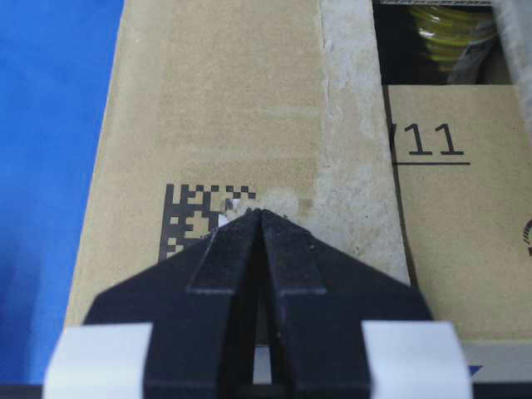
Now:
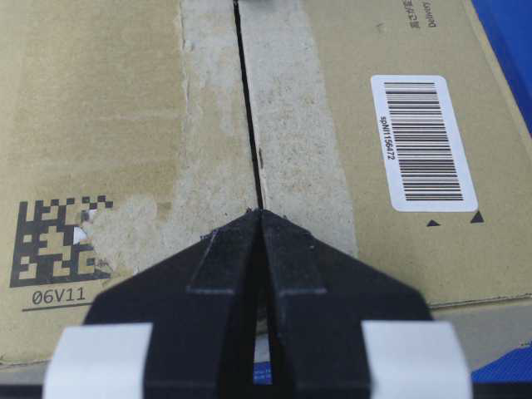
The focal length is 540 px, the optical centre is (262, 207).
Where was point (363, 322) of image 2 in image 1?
on the gripper
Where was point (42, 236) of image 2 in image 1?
[188, 220]
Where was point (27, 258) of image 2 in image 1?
[174, 239]
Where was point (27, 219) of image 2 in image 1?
[174, 202]
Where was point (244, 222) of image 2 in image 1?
on the gripper
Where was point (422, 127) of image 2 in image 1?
out of view
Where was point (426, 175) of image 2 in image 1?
out of view
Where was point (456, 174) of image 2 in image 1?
out of view
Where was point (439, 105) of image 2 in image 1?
out of view
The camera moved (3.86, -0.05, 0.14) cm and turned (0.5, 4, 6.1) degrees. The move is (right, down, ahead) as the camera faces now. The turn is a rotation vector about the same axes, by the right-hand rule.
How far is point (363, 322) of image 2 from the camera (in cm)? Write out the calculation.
In image 1: it moves with the camera, so can't triangulate
Estimated depth ~ 8.5 cm
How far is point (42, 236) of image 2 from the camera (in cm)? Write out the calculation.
In image 1: (188, 220)
Lens distortion: small
Corrected for the turn = (188, 220) rotated by (-0.5, -4, -6.1) degrees = (151, 235)
Parallax in x = 151 - 42 = 109 px
Pixels from centre = 151 - 262 = -111 px
Depth = (focal length * move right - pixels from centre * move ahead) / parallax = (540 * 3.86 - (-111) * 0.14) / 109 = (2084.4 - (-15.54)) / 109 = 2099.94 / 109 = 19.3 cm
